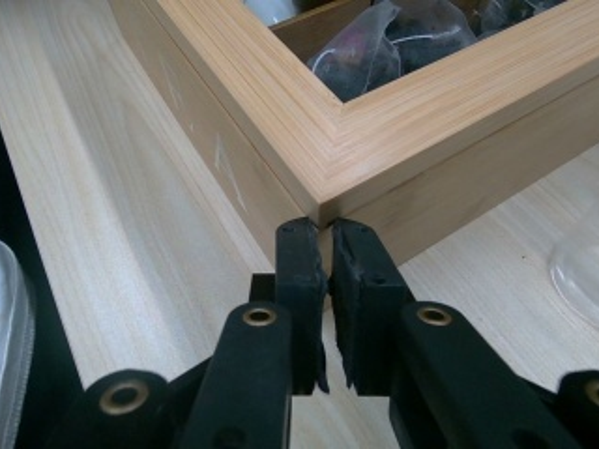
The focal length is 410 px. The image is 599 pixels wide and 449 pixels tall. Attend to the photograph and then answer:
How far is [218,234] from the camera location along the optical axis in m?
0.189

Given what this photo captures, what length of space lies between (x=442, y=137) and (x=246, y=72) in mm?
58

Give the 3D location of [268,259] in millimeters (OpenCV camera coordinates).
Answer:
(-14, 15, 177)

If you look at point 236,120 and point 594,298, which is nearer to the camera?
point 236,120

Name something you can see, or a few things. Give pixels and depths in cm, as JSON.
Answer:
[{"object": "box", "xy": [330, 201], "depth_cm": 9.3}]

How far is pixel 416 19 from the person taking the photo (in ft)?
0.542

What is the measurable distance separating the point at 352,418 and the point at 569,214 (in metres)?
0.141

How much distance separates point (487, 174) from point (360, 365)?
0.100m

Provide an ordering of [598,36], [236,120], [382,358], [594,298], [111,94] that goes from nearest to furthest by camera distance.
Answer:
[382,358], [236,120], [598,36], [594,298], [111,94]

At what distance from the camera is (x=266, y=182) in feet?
0.352

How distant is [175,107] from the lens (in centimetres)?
21.2

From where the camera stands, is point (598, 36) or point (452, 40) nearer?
point (598, 36)

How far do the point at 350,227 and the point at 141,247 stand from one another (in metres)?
0.130

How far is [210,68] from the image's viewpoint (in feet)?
0.390

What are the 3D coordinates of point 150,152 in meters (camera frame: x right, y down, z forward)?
(-0.080, -0.039, 0.215)

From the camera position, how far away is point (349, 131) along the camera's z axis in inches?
4.12

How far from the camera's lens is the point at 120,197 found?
200 mm

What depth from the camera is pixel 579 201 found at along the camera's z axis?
0.658 ft
